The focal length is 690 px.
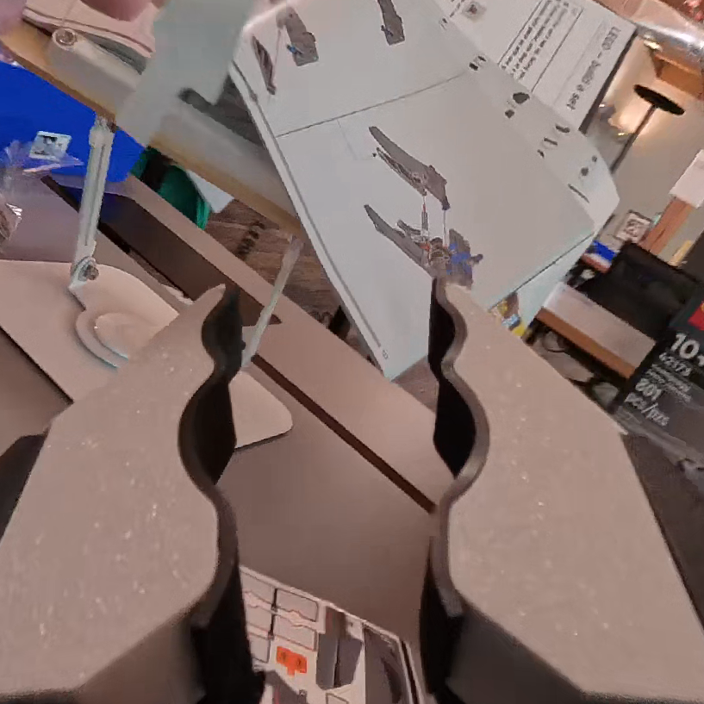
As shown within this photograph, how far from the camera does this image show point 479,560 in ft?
0.247

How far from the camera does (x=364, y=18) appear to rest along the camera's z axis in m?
0.422

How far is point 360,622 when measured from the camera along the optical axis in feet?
1.223

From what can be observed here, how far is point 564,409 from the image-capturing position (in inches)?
3.85

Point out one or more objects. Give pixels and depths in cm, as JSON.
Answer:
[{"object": "instruction booklet", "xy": [404, 137], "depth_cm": 42.0}, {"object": "sticker sheet", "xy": [328, 682], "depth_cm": 32.2}]

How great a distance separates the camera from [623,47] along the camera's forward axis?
0.519 meters

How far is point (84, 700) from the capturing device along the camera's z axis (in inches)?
2.42
